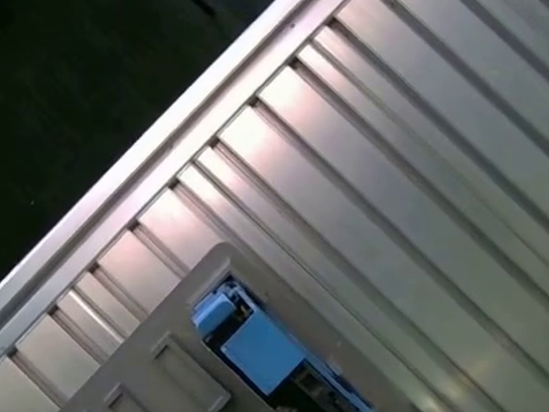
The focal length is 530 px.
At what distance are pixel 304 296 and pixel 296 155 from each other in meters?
0.10

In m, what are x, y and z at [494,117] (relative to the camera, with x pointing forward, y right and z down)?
(0.382, 0.152, -0.061)

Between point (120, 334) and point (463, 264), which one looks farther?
point (463, 264)

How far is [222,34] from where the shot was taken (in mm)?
1157

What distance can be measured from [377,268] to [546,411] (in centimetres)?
15.1

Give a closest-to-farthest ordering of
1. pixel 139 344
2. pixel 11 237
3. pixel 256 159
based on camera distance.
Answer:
pixel 139 344
pixel 256 159
pixel 11 237

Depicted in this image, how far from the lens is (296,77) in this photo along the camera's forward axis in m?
0.37

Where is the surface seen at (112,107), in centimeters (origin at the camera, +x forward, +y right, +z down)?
(112.6, -34.8, -21.2)

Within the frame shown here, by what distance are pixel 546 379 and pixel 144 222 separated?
0.967 feet

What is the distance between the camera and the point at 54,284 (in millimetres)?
347

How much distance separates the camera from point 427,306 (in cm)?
36.8

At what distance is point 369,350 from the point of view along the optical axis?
14.30 inches

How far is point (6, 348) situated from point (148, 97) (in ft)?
2.83

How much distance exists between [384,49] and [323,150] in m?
0.08

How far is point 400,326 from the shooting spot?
0.37m

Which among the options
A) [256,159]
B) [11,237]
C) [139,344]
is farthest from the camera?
[11,237]

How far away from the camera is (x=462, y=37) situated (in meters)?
0.39

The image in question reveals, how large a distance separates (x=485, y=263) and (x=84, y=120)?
3.129 feet

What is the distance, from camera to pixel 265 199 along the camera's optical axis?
0.37 meters

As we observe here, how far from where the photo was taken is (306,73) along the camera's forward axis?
37.7 centimetres

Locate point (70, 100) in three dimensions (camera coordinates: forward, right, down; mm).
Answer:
(1121, -439, -228)

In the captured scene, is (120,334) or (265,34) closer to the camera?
(120,334)
